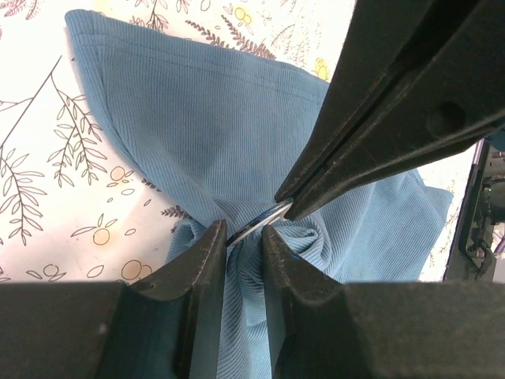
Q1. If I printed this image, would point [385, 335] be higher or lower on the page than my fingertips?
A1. lower

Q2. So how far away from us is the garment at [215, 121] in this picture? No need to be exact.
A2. 20 cm

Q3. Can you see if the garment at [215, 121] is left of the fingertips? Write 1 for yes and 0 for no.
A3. 1

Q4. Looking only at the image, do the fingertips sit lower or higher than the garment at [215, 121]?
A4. lower

